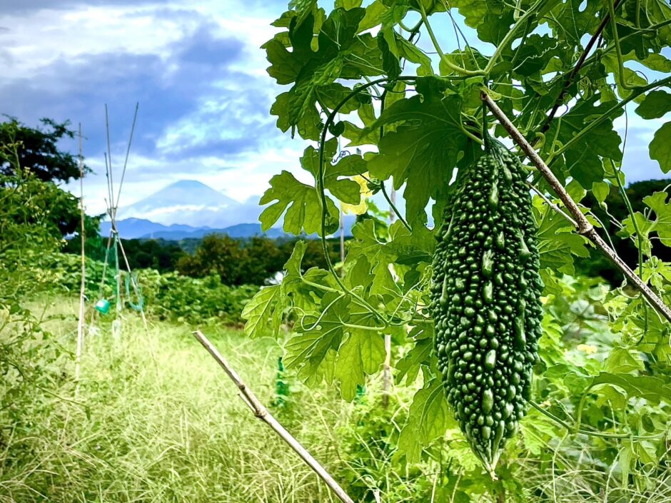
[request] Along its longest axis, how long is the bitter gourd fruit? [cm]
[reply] It's 22.4 cm long.
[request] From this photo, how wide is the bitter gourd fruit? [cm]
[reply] Approximately 7.2 cm.
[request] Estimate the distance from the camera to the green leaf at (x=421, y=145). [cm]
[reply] The camera is 70.7 cm from the green leaf at (x=421, y=145).
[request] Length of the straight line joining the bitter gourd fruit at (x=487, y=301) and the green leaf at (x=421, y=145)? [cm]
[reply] About 12.8 cm apart.
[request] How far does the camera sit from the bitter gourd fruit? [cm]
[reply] Looks like 65.7 cm.
